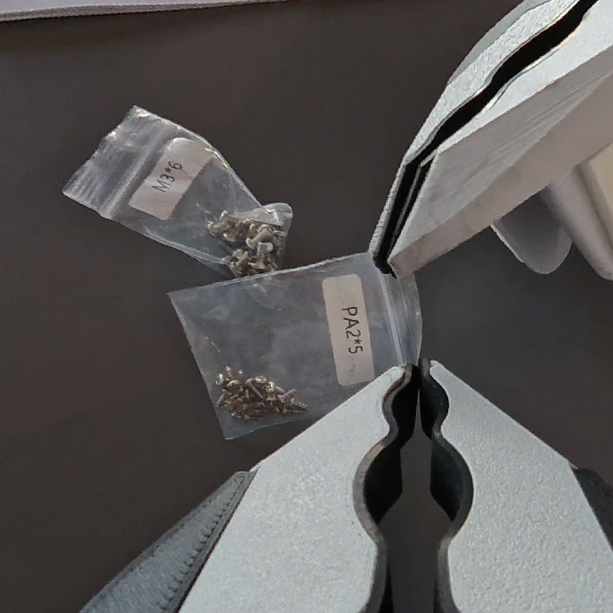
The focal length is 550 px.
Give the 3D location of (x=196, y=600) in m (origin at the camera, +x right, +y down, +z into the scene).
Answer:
(-0.014, 0.039, 0.072)

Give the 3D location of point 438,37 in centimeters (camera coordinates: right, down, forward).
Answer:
(5.8, -10.8, 24.7)

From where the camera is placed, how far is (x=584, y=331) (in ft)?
0.596

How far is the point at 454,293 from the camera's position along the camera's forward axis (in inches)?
7.27

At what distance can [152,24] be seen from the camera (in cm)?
22.9

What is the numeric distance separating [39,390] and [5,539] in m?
0.038

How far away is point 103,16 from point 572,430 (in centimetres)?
21.0

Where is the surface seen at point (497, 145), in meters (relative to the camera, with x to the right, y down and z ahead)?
(0.041, -0.033, 0.117)

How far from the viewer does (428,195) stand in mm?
121

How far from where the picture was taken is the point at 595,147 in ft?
0.381

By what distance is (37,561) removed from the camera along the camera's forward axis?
0.137 meters

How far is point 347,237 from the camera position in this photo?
0.630ft

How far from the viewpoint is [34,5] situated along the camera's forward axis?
8.82 inches

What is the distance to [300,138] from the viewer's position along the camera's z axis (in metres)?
0.211
